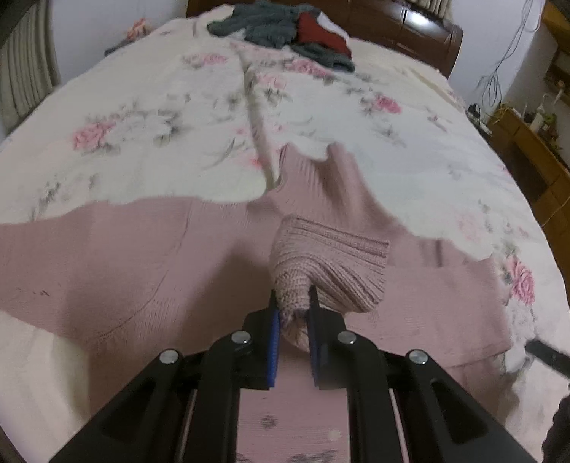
Measured in 3D, the distance from the floral bedspread at column 147, row 113 to the pink knit sweater at column 131, row 261 is 310 millimeters.
Going straight from pixel column 341, row 277 to pixel column 232, row 75 covers 540 millimeters.
The camera's distance to pixel column 232, row 75 is greater than its distance to pixel column 481, row 222 by 133 millimeters.
Looking through the camera, the pink knit sweater at column 131, row 261 is about 185 millimeters away.
From where the picture was taken, pixel column 317, row 127 is about 408 millimeters away.
Seen from the camera, the floral bedspread at column 147, row 113 lies at a depth of 336 millimeters.
